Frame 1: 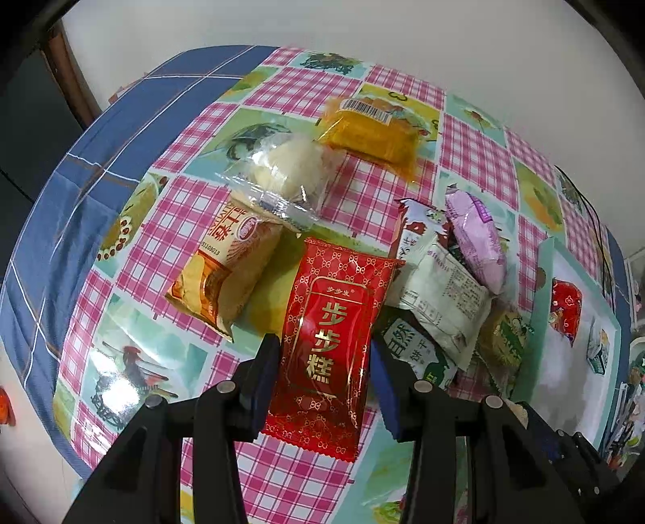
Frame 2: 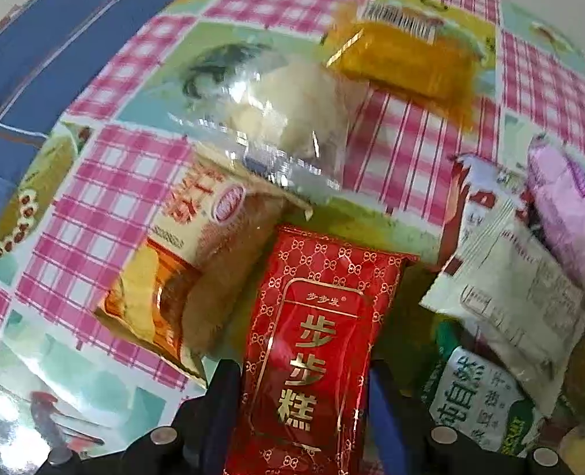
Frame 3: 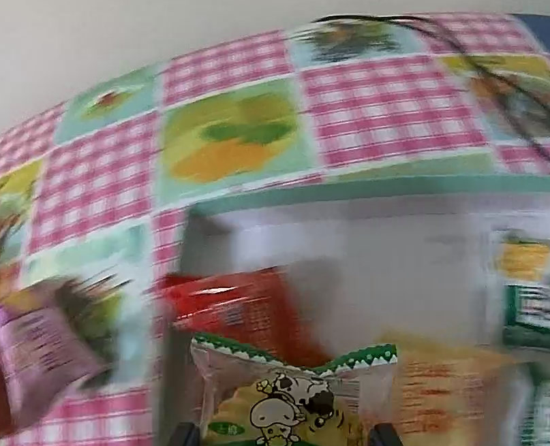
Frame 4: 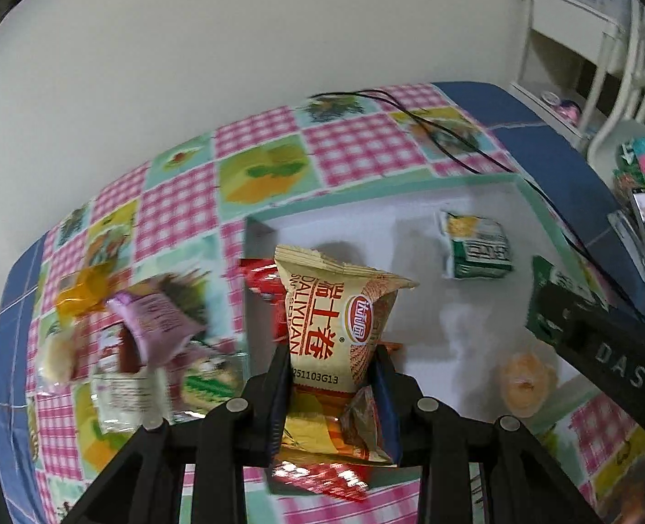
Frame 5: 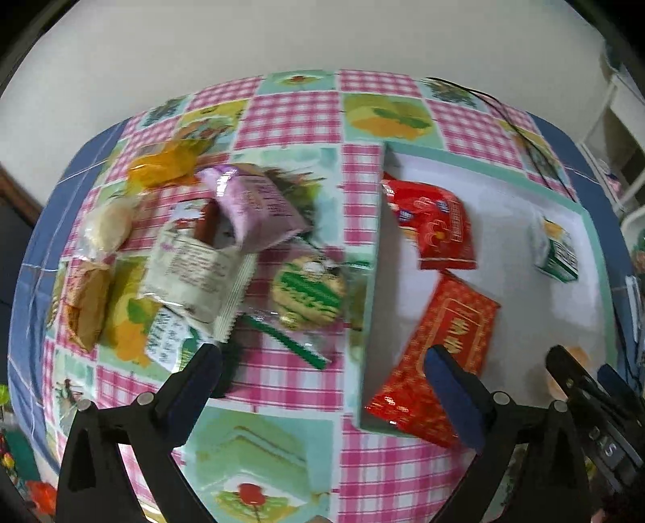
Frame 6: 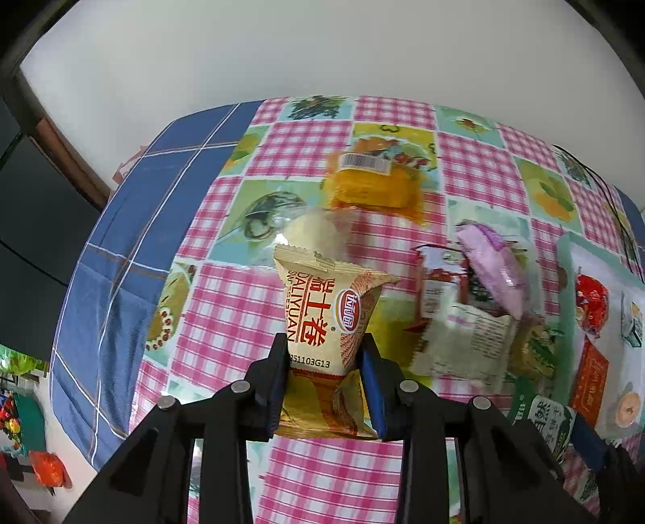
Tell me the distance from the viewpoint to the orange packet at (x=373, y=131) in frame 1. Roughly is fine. About 189 mm
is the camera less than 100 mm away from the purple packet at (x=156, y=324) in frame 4 No
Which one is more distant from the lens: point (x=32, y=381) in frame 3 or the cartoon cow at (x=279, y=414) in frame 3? Point (x=32, y=381) in frame 3
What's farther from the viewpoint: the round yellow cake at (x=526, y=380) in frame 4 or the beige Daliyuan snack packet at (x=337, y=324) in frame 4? The round yellow cake
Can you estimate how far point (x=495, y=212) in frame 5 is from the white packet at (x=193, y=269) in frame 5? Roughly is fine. About 268 mm
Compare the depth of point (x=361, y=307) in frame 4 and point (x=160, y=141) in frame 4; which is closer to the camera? Point (x=361, y=307) in frame 4
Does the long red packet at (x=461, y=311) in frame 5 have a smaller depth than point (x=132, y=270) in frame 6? Yes
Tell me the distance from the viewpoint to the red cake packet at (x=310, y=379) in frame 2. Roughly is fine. About 109 mm
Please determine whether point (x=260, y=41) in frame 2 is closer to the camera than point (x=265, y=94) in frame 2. No
